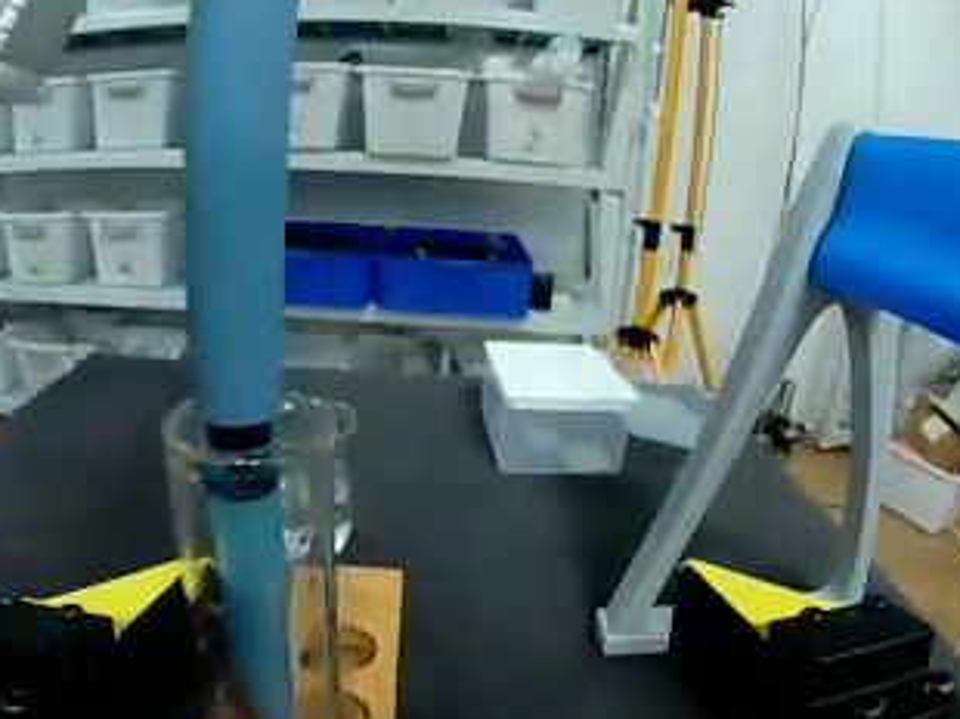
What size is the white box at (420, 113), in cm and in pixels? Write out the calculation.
Actual size ≈ 24.5 cm
Edge pixels: (367, 110), (463, 117)
Size in pixels = √((463 - 367)² + (117 - 110)²) = 96 px
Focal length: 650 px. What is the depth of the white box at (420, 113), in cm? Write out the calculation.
Depth = focal length × actual size / size in pixels = 650 × 24.5 / 96 = 165.9 cm
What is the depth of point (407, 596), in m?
0.343
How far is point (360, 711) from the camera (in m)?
0.172
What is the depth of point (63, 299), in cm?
179.5
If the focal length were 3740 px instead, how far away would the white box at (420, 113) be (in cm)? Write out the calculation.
Depth = focal length × actual size / size in pixels = 3740 × 24.5 / 96 = 954.5 cm
